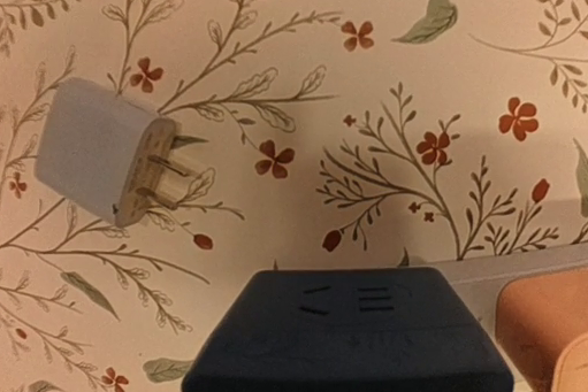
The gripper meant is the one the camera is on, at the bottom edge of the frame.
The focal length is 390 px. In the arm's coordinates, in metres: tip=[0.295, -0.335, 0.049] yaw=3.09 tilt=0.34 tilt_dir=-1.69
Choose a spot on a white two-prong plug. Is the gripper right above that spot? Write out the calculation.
White two-prong plug: at (105, 145)
Going straight down, the gripper lands at: (346, 309)
Offset right in the picture ≈ -0.080 m
Offset up in the picture ≈ 0.064 m
Picture right, in the arm's axes = (cos(yaw), sin(yaw)) = (cos(3.09), sin(3.09)) = (-0.999, 0.052)
Picture up, in the arm's axes = (-sin(yaw), cos(yaw)) = (-0.052, -0.999)
Move = offset right × picture right + offset up × picture up = -0.080 × (-0.999, 0.052) + 0.064 × (-0.052, -0.999) = (0.077, -0.068) m
New position = tip + move = (0.295, -0.335) + (0.077, -0.068) = (0.372, -0.403) m
Distance to move = √(0.077² + (-0.068)²) = 0.103 m
Lined up (within 0.02 m)? 0.103 ≥ 0.02, so no
